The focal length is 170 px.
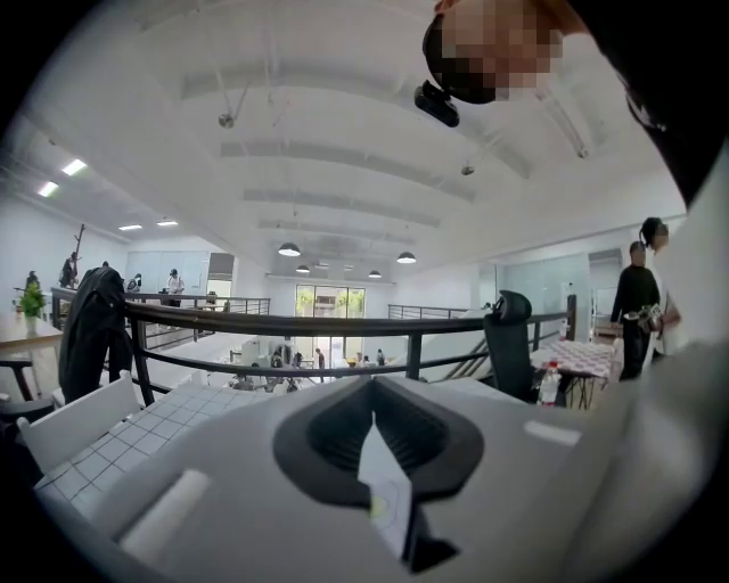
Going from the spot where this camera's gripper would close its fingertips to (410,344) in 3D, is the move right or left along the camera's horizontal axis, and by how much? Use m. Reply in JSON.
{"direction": "right", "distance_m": 0.196}

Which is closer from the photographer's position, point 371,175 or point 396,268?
point 371,175

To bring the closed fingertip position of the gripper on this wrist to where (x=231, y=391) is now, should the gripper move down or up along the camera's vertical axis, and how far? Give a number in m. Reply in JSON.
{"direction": "down", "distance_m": 0.291}

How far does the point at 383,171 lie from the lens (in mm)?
2886

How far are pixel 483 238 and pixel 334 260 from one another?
4752 mm

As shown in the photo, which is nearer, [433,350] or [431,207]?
[433,350]

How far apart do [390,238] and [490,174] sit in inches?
131.94

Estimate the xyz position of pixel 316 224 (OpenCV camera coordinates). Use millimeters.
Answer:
(-1590, -2049, 4927)

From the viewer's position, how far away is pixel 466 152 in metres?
2.248

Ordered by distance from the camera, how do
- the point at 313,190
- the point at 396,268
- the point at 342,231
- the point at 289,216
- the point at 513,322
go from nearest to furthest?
the point at 513,322
the point at 313,190
the point at 289,216
the point at 342,231
the point at 396,268

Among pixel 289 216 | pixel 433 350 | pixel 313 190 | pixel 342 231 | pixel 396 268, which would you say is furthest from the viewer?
pixel 396 268

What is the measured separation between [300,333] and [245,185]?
4.428 metres

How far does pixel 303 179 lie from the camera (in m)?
3.193

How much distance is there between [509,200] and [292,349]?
25.271 ft

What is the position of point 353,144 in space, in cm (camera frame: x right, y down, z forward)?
(-25.4, -257.3, 243.8)

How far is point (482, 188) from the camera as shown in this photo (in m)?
3.086

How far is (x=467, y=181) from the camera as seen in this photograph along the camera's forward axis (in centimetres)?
300.6

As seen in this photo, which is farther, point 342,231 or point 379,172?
point 342,231

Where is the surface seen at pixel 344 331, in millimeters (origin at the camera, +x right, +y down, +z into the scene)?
(-97, 164, 687)

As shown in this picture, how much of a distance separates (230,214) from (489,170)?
5.721 metres

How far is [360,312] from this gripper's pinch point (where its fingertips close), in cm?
623.9

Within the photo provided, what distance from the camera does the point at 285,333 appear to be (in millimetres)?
620

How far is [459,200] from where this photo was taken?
3.610 metres

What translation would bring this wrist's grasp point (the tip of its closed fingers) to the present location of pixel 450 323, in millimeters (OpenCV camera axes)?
(419, 113, 727)

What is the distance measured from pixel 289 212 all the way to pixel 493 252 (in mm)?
5097

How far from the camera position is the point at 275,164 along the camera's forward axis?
2658 mm

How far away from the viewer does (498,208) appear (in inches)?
118.66
